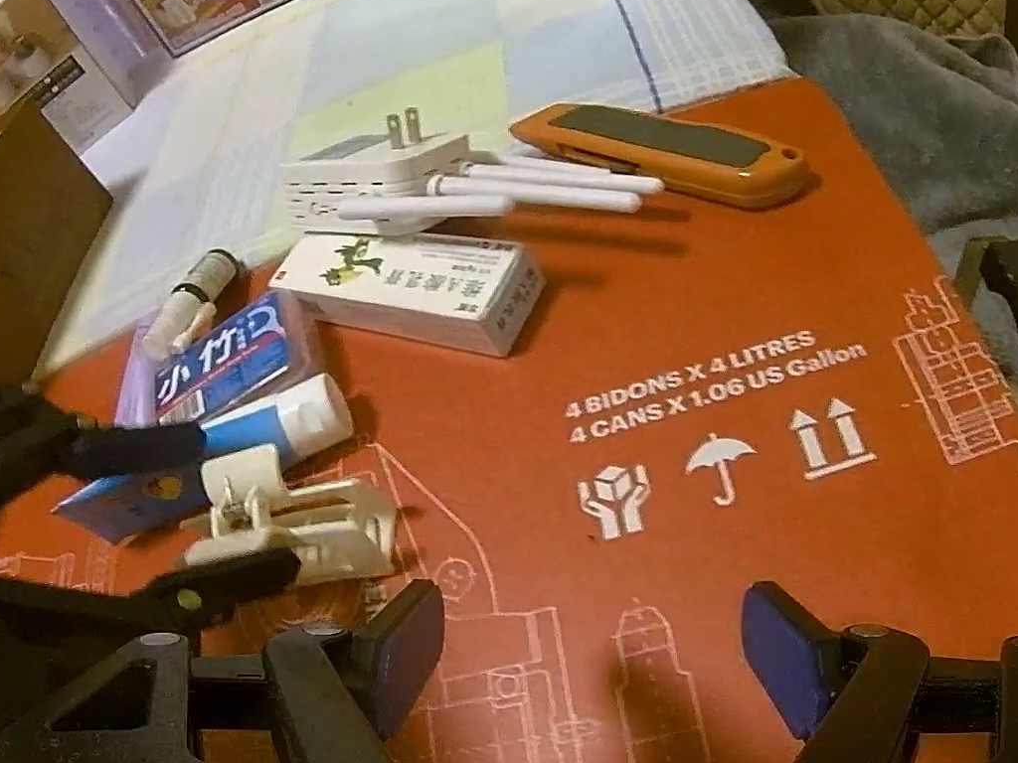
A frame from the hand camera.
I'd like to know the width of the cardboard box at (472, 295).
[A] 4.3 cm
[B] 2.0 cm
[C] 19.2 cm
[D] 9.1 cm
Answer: A
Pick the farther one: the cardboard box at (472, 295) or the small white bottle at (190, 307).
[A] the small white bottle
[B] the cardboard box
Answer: A
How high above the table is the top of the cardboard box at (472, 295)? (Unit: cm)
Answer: 2.5 cm
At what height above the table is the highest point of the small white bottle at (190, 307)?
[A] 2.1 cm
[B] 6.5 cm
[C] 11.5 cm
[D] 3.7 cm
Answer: D
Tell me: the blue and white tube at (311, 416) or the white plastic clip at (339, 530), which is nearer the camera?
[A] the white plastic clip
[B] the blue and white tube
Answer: A
